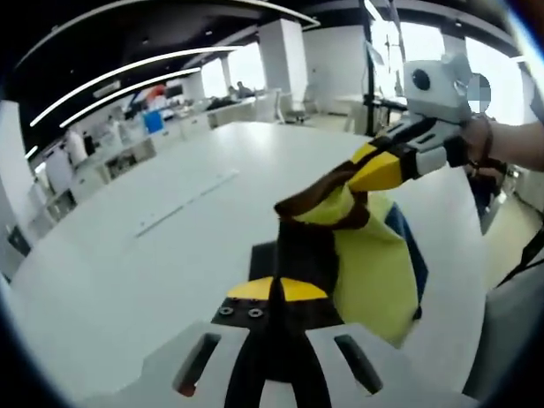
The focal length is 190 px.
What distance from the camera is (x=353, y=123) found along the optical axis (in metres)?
1.812

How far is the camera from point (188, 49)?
3518 millimetres

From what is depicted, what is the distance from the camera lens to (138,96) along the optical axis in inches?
163.58

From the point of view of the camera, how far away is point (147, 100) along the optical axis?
4066 mm

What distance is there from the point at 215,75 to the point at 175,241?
6534mm

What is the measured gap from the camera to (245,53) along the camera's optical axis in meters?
4.141

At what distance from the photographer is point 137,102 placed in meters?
3.791

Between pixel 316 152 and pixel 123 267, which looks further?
pixel 316 152

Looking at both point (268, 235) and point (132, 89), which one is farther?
point (132, 89)

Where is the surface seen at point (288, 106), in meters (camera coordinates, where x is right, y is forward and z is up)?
(0.312, 3.291, 1.893)

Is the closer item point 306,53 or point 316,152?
point 316,152

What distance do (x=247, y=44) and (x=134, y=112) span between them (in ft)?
12.451

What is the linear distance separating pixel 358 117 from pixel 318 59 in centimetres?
316.0

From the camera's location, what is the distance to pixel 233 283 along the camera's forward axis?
216 mm

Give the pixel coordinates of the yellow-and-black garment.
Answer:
[366,257]

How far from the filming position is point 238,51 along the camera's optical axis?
422.4cm

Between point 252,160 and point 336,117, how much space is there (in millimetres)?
4320

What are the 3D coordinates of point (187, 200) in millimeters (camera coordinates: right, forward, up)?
(-189, 391, 8)
